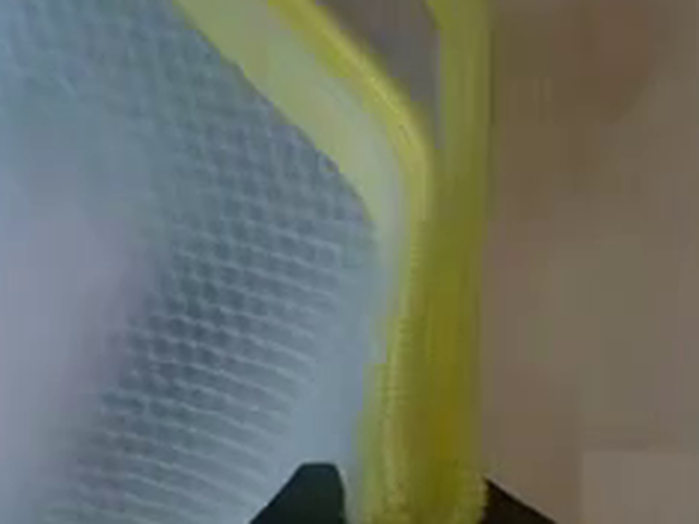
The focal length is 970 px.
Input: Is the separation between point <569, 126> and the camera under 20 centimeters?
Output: No.
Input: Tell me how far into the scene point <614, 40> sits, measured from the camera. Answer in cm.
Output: 26.1 centimeters.
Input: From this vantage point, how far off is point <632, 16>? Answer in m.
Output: 0.262 meters.
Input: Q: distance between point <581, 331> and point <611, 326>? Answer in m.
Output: 0.007 meters.
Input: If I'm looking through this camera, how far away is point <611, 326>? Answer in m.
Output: 0.244 meters.
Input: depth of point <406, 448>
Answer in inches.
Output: 3.6 inches.
